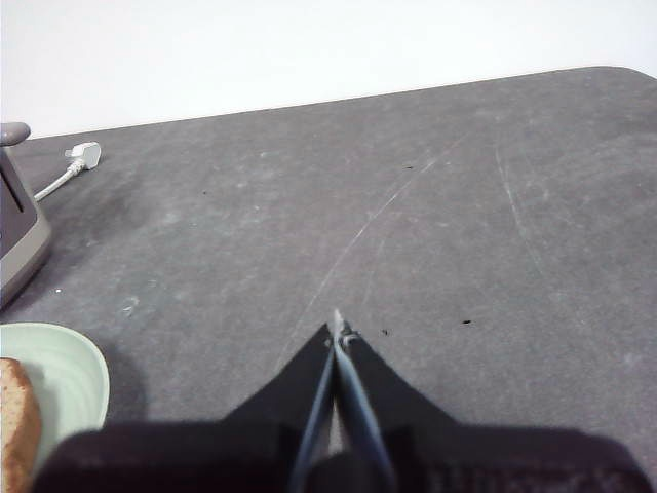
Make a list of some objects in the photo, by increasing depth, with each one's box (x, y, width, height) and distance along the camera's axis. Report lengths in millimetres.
- brown bread slice: [0, 358, 41, 135]; 243 mm
- light green plate: [0, 323, 110, 147]; 290 mm
- gray toaster: [0, 123, 51, 186]; 380 mm
- white power plug: [35, 142, 66, 59]; 604 mm

